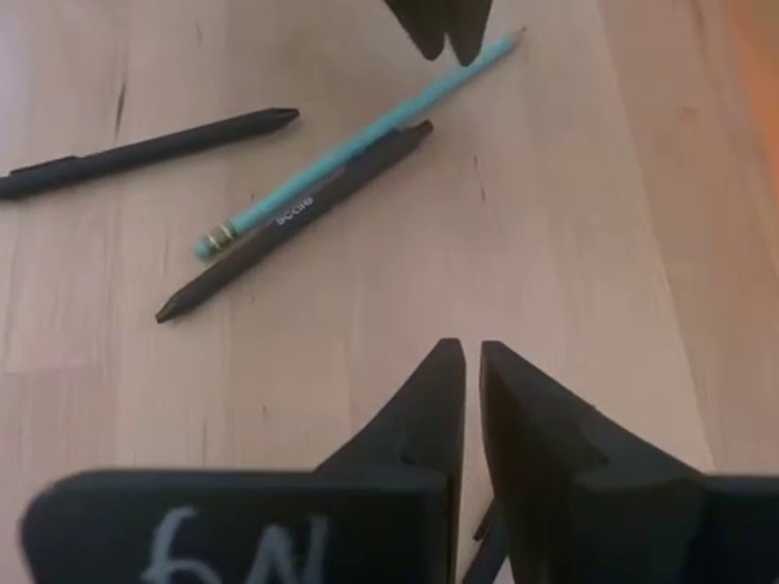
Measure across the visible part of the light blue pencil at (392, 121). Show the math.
True span ~ 19.0 cm
Edge pixels: (196, 255), (521, 34)
Span in pixels = sqrt((521 - 196)**2 + (255 - 34)**2) = 393 px
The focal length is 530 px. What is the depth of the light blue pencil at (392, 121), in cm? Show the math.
Depth = focal length * true span / span in pixels = 530 * 19.0 / 393 = 25.6 cm
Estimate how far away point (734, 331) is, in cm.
22.4
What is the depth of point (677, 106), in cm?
25.5
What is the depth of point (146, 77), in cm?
25.5
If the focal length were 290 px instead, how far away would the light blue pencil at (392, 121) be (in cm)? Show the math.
Depth = focal length * true span / span in pixels = 290 * 19.0 / 393 = 14.0 cm
